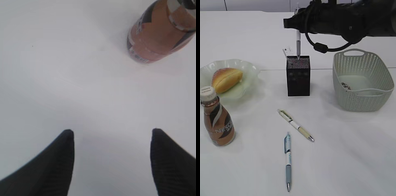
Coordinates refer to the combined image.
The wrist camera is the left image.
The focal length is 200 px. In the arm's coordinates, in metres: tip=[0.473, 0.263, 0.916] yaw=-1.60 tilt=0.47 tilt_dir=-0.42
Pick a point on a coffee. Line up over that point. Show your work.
Coffee: pixel (171, 29)
Going straight down, the gripper lands at: (89, 121)
Offset right in the image ≈ 0.061 m
Offset up in the image ≈ 0.090 m
Image right, in the arm's axes = (cos(yaw), sin(yaw)) = (cos(-1.60), sin(-1.60)) = (-0.029, -1.000)
Image up, in the arm's axes = (-sin(yaw), cos(yaw)) = (1.000, -0.029)
Move = offset right · image right + offset up · image up = 0.061 · (-0.029, -1.000) + 0.090 · (1.000, -0.029) = (0.088, -0.064) m
Target = tip + move = (0.473, 0.263) + (0.088, -0.064) = (0.561, 0.199) m
Distance to move = √(0.088² + (-0.064)²) = 0.109 m
Lined up before the move (within 0.02 m)? 0.109 ≥ 0.02, so no
